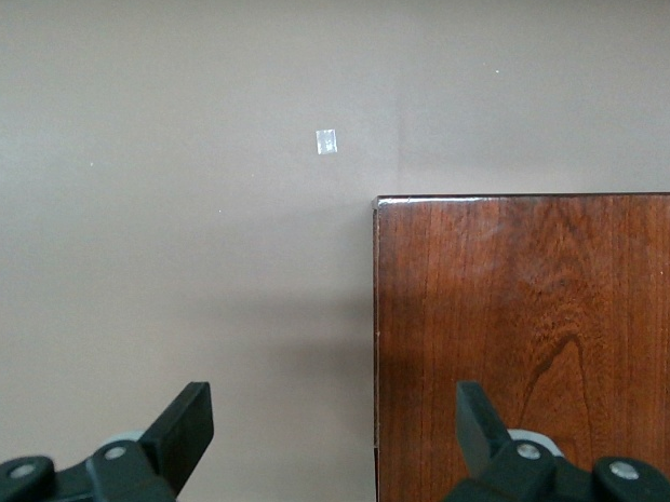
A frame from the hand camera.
Estimate the distance from the camera to pixel <278, 89>. (Unit: centimetres) Digits only.
=> 53.5
I'd like the distance from the camera to the small pale scrap. (Unit: centimetres) Digits only. If it isn't there, say None.
=> 53.7
